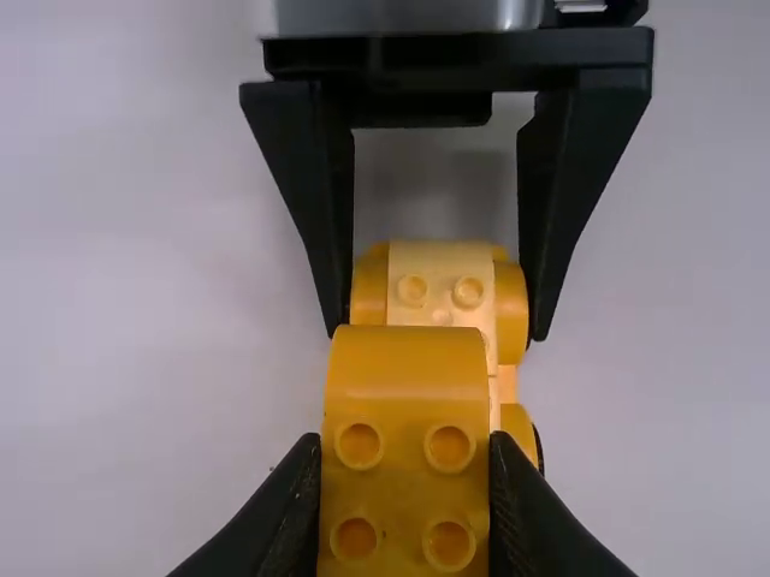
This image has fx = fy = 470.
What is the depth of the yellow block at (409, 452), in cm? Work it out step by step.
Actual size: about 3.0 cm
Endpoints: (322, 450), (487, 454)
Apparent size = sqrt((487 - 322)^2 + (454 - 450)^2) = 165 px
Distance = focal length * actual size / apparent size = 470 * 3.0 / 165 = 8.5 cm
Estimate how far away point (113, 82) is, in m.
0.20
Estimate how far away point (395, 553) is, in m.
0.08
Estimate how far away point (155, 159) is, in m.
0.19
